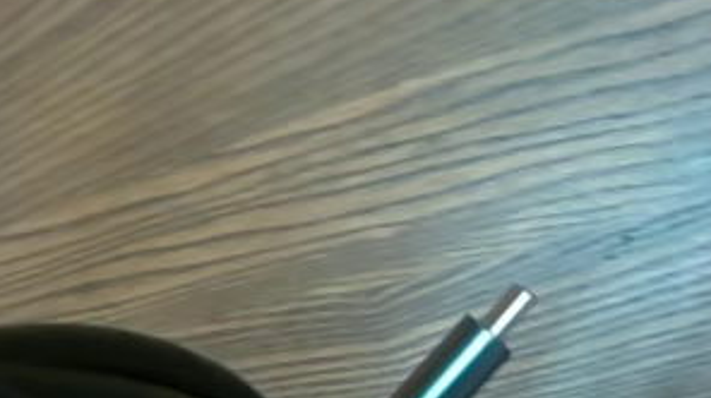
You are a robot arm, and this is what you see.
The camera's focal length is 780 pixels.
In this image, the depth of pixel (628, 106) is roughly 10.2 inches.
In this image, the depth of pixel (195, 56) is roughly 13.4 inches.
In this image, the depth of pixel (368, 269) is roughly 11.4 inches.
In this image, the depth of pixel (447, 171) is roughly 11.1 inches.
